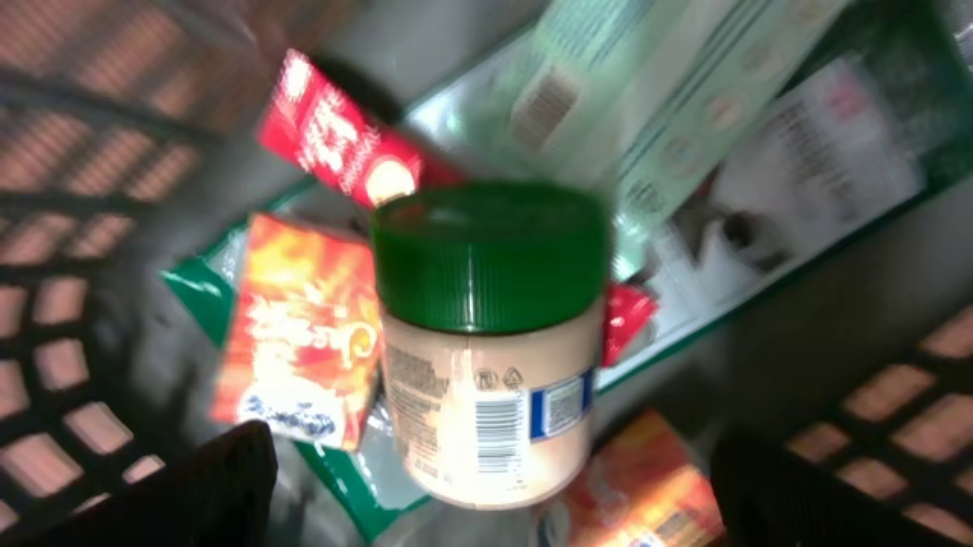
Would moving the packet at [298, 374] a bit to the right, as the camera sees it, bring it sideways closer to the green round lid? yes
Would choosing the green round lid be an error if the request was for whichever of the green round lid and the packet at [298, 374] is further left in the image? yes
